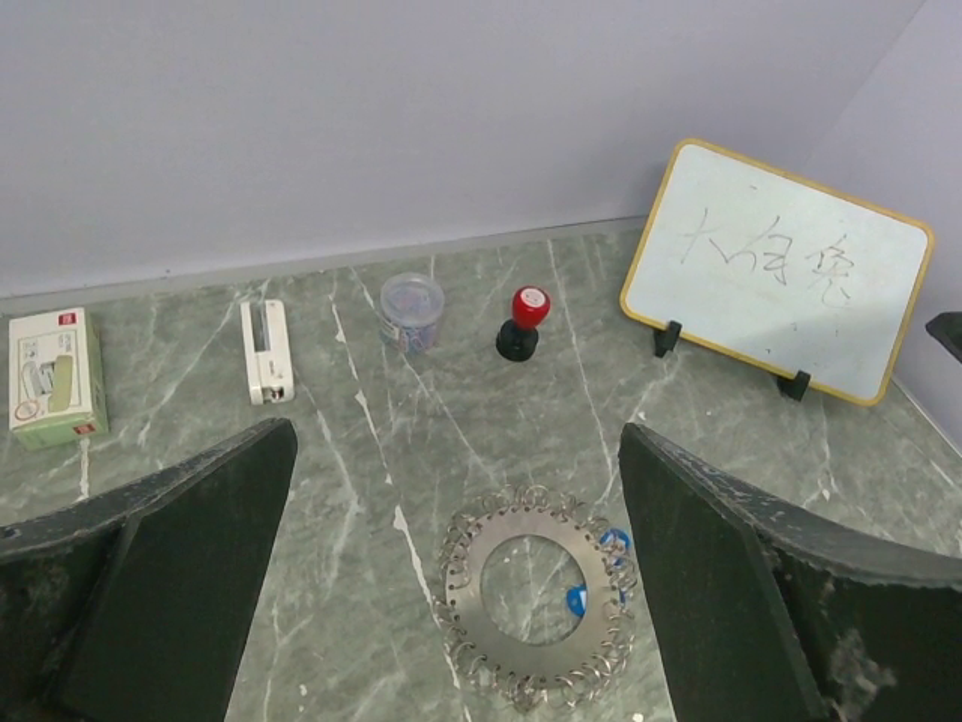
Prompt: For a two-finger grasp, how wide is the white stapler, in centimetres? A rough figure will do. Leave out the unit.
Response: 4

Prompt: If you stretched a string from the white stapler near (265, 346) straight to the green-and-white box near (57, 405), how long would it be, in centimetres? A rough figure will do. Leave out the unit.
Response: 16

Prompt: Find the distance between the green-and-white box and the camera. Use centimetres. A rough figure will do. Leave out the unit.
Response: 44

